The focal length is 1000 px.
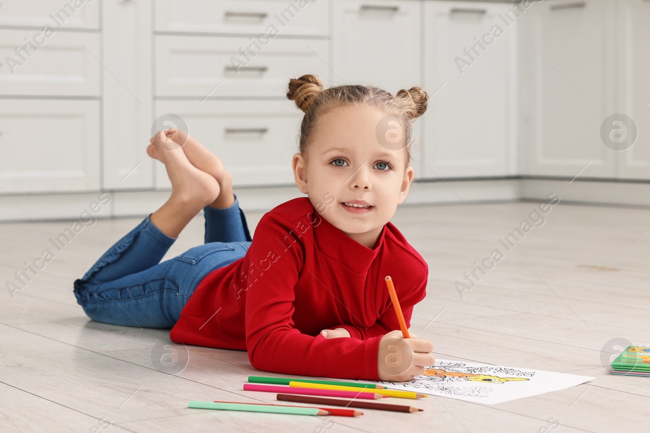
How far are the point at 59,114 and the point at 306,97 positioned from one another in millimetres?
2444

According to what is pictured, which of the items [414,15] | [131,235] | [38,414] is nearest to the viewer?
[38,414]

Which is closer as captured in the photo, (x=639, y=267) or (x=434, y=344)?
(x=434, y=344)

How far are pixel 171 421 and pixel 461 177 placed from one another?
135 inches

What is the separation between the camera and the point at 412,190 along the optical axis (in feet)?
13.9

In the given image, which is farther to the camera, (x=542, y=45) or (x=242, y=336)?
(x=542, y=45)

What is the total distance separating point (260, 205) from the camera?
12.8 feet

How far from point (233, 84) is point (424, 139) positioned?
887mm

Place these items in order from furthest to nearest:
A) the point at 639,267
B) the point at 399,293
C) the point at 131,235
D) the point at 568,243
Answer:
the point at 568,243, the point at 639,267, the point at 131,235, the point at 399,293

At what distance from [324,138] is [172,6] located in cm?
264

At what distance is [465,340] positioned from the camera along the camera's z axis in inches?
55.9

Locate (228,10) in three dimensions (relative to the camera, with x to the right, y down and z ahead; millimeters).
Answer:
(-361, -772, 3756)

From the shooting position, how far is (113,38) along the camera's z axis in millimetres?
3569

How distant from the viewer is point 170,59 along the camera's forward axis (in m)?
3.68

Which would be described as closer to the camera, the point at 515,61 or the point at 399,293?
the point at 399,293

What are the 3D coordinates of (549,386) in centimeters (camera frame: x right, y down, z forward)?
(25, 19, 113)

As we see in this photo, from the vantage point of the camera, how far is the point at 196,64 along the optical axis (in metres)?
3.72

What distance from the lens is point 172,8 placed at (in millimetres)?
3674

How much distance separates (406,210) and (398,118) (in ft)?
9.22

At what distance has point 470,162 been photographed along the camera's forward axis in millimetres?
4328

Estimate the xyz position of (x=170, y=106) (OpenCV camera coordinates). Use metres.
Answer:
(-0.57, -0.41, 3.69)

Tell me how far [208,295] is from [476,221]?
219cm

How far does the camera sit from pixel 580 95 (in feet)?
13.6
